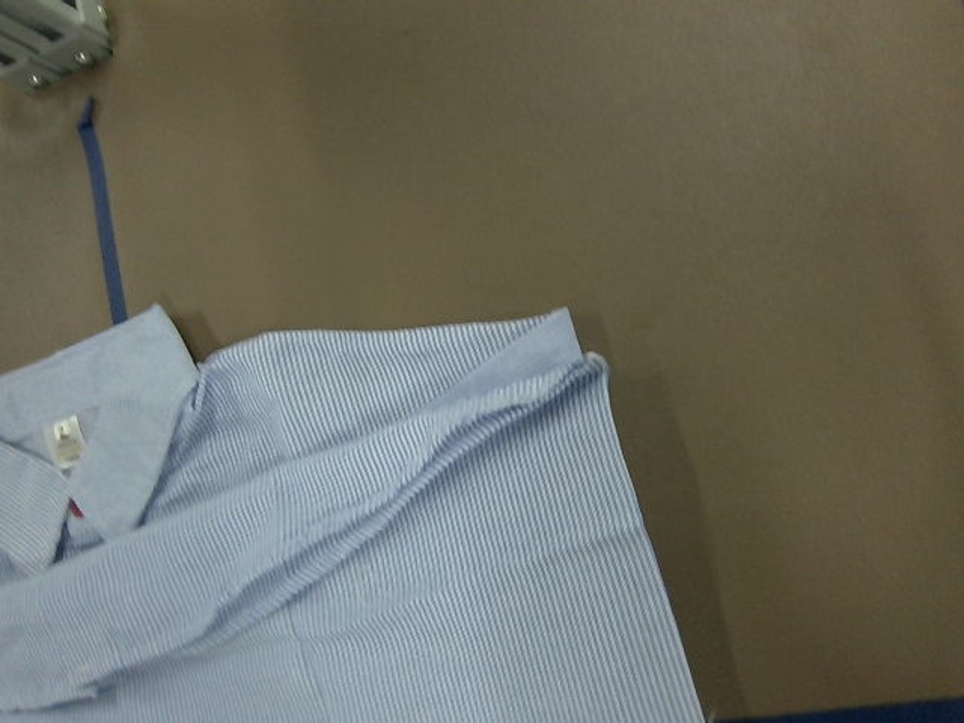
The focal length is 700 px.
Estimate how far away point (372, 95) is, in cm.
32.3
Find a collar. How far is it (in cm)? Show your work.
Pixel: (136, 372)
Opposite edges: (52, 355), (130, 529)
Size in pixels = sqrt((130 - 52)^2 + (529 - 355)^2) = 191 px
Physical size: about 10.2 cm
Distance from the camera = focal length * physical size / size in pixels = 700 * 10.2 / 191 = 37.4 cm
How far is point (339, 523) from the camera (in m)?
0.310
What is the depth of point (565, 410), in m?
0.279
